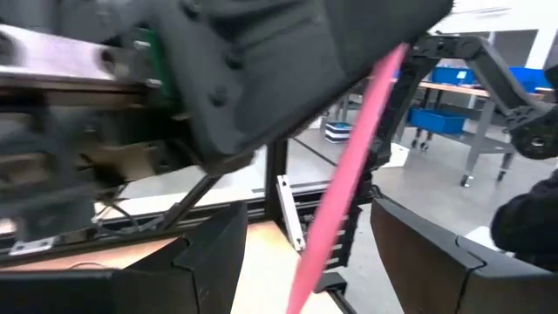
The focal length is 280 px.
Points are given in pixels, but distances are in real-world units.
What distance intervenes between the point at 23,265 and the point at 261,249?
14.77 inches

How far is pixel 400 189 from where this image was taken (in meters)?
2.91

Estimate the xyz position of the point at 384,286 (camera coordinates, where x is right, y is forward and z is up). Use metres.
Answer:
(0.592, 1.617, -0.730)

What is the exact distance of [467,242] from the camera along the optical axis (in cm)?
7.0

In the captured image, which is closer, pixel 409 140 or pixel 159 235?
pixel 159 235

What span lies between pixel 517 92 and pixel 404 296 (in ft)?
1.42

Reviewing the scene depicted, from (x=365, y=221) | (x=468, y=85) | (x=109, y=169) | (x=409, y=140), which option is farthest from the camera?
(x=409, y=140)

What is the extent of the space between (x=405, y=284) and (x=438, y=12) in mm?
77

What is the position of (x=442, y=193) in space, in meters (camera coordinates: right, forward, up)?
(1.655, 2.880, -0.342)

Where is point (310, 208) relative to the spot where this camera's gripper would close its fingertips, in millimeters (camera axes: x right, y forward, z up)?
(59, 555, -96)

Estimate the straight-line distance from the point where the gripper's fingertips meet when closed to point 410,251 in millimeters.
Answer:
41

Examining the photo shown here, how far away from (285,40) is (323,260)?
7.4cm

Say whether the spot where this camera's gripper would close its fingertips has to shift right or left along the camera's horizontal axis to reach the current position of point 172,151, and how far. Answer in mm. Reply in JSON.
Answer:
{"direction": "left", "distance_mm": 48}

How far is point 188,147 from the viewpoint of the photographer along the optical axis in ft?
0.34

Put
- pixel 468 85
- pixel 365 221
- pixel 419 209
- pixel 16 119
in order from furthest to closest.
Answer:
pixel 468 85
pixel 419 209
pixel 365 221
pixel 16 119

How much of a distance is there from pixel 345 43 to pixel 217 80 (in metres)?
0.04

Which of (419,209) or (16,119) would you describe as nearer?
(16,119)

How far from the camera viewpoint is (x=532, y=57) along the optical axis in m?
3.70

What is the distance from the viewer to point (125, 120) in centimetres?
7.6

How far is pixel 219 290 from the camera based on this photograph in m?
0.07

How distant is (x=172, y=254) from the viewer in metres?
0.07

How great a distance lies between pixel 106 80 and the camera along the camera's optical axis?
6.6 centimetres

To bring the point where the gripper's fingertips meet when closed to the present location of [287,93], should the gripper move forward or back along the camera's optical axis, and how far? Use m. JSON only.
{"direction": "back", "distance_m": 0.028}

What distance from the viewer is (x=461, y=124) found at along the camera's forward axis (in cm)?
334.3

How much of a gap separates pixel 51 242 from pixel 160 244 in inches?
6.58

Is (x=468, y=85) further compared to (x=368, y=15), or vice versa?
(x=468, y=85)

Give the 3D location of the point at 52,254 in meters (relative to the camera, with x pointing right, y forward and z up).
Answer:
(-0.371, 0.454, -0.153)
